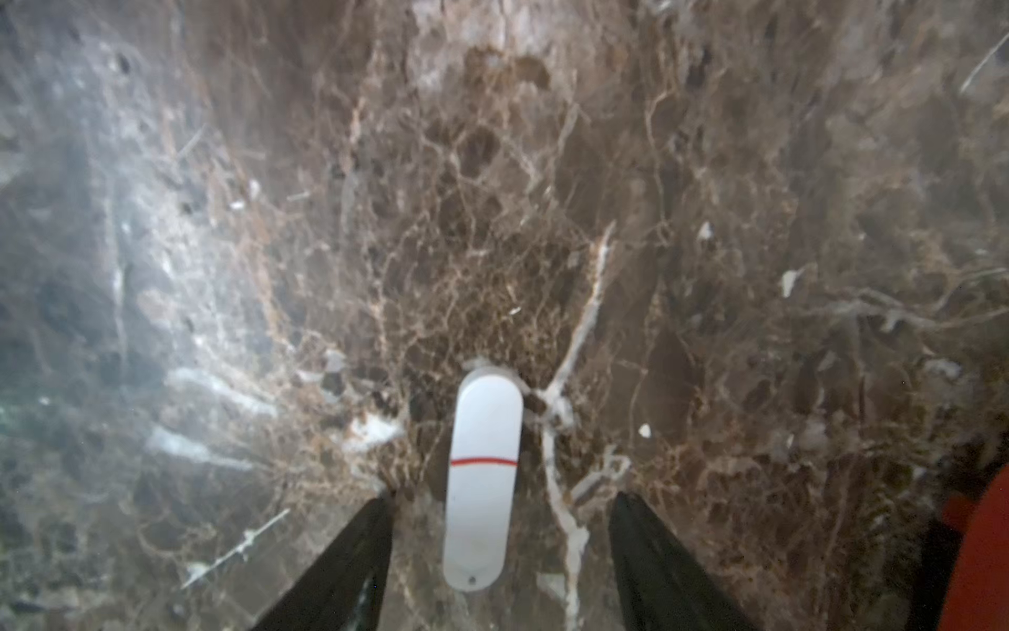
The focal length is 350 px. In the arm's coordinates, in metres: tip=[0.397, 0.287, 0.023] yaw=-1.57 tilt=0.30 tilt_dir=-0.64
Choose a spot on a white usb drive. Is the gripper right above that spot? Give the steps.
White usb drive: pixel (480, 480)
Spot straight below the gripper: (506, 515)
Gap right in the picture ≈ -0.007 m
Gap up in the picture ≈ 0.012 m
Picture right, in the arm's axes = (cos(yaw), sin(yaw)) = (cos(-1.57), sin(-1.57)) = (0.001, -1.000)
Picture up, in the arm's axes = (-sin(yaw), cos(yaw)) = (1.000, 0.001)
Move = gap right · picture right + gap up · picture up = -0.007 · (0.001, -1.000) + 0.012 · (1.000, 0.001) = (0.012, 0.007) m
Target = tip + move = (0.397, 0.287) + (0.012, 0.007) = (0.409, 0.294) m
Distance to move = √(0.012² + 0.007²) = 0.014 m
Lined up (within 0.02 m)? 0.014 < 0.02, so yes
